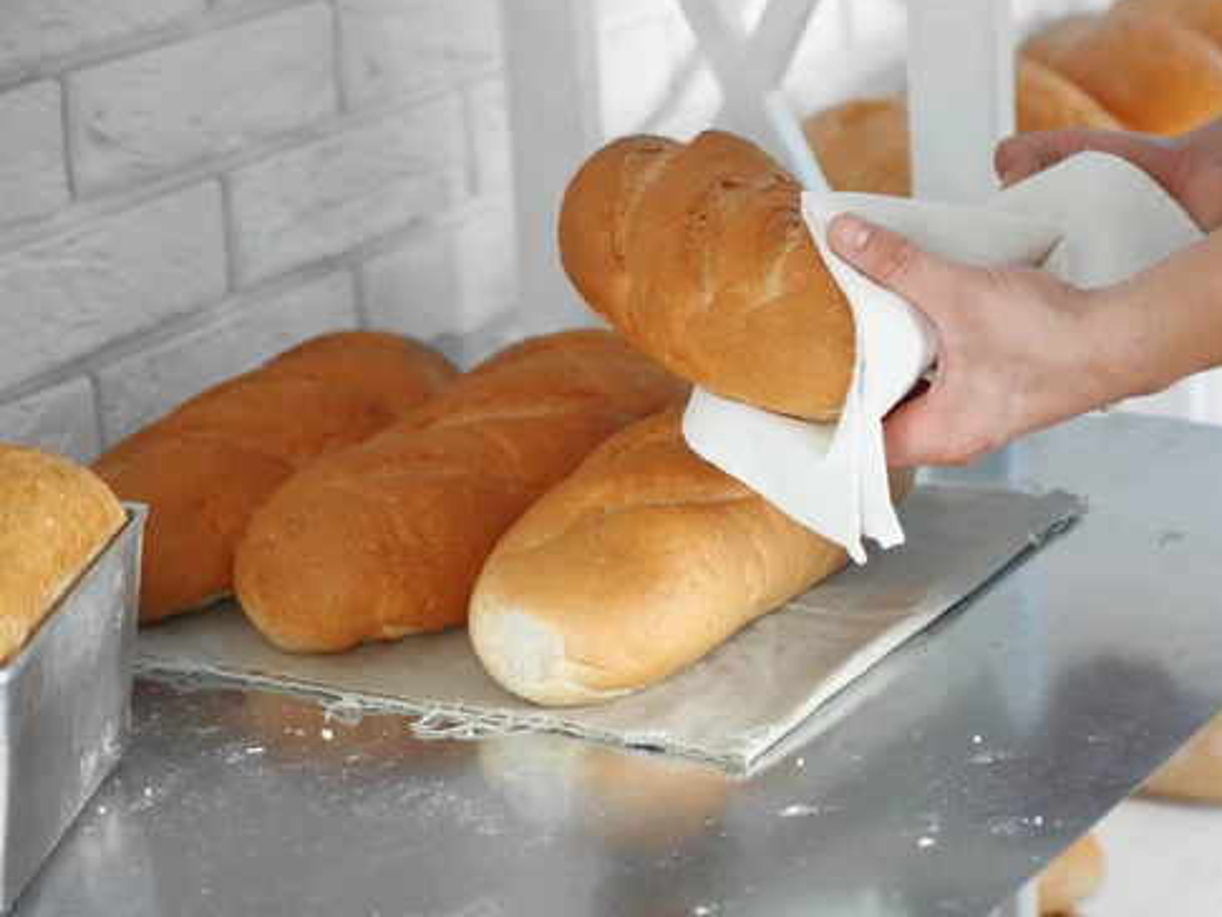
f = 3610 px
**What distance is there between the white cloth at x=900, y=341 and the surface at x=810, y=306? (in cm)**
6.3 cm.

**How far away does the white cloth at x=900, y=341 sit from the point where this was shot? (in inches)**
66.1 in.

